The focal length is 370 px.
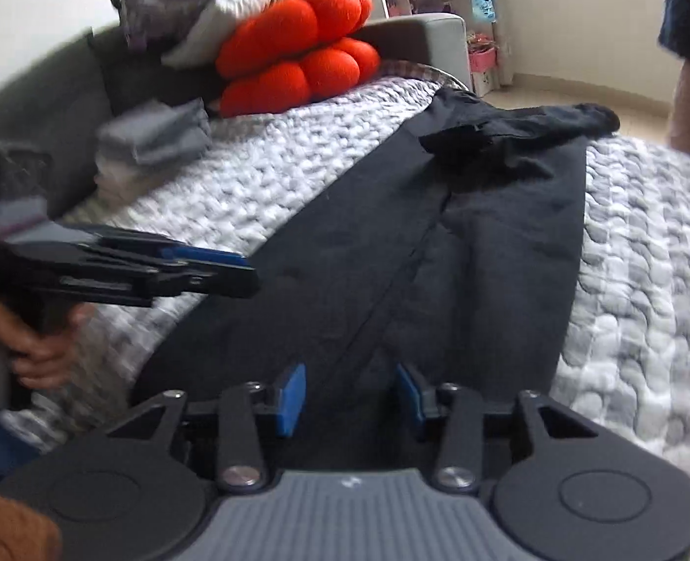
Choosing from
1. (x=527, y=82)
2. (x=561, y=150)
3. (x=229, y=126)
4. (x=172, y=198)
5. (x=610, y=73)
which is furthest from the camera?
(x=527, y=82)

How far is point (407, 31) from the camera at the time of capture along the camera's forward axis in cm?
66.7

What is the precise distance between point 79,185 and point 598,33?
2.339 m

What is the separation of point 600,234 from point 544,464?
0.685ft

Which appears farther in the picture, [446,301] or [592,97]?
[592,97]

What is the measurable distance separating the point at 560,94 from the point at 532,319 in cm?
220.7

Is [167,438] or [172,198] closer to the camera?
[167,438]

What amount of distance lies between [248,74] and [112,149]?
329 mm

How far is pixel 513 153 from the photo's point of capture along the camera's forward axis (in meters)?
0.267

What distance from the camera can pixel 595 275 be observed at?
0.176m

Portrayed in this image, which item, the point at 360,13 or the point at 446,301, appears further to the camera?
the point at 360,13

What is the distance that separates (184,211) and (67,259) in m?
0.273

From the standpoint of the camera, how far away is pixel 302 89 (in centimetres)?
62.3

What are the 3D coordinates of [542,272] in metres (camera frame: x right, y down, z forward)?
(0.111, -0.005, 0.186)

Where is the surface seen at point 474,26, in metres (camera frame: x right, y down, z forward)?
(0.708, -1.397, 1.568)

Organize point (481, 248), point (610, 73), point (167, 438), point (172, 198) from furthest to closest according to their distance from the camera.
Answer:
point (610, 73) → point (172, 198) → point (481, 248) → point (167, 438)

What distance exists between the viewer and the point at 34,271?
5.08 inches

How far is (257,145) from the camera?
50.1cm

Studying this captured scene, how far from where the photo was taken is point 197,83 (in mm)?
759

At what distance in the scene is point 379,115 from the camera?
472mm

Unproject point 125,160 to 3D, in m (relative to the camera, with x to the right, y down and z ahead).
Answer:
(-0.325, -0.178, 0.452)

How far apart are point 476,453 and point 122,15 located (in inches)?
38.26

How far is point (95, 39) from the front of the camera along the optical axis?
2.042ft
